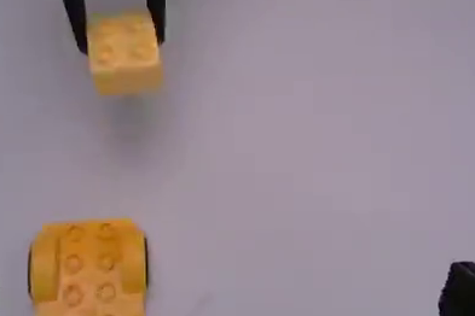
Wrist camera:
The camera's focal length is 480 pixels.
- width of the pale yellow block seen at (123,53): 3.2 cm
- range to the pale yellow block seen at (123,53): 21.7 cm
